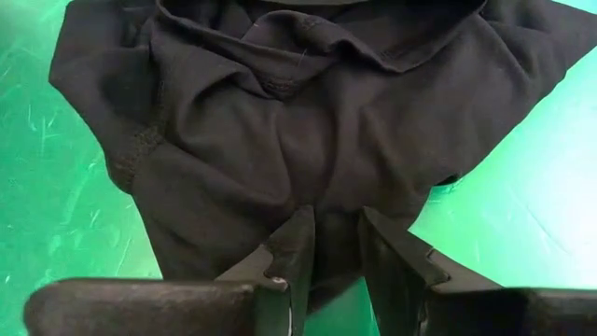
From the viewpoint of this photo, the spot at pixel (374, 191) is 11 centimeters away.
From the lens, the spot at pixel (399, 270) is about 7 centimeters away.
Looking through the camera, the spot at pixel (190, 122) is about 12 centimeters away.
A straight line from the spot at pixel (423, 267) to the spot at pixel (374, 191) would be 5 centimeters long.
Compared with the spot at pixel (423, 267), the spot at pixel (130, 259) is farther from the lens by 5 centimeters.
Of the spot at pixel (431, 158) and the spot at pixel (455, 272), the camera is closer to the spot at pixel (455, 272).
Straight-line distance, the spot at pixel (399, 270) to the spot at pixel (130, 259): 9 centimeters.
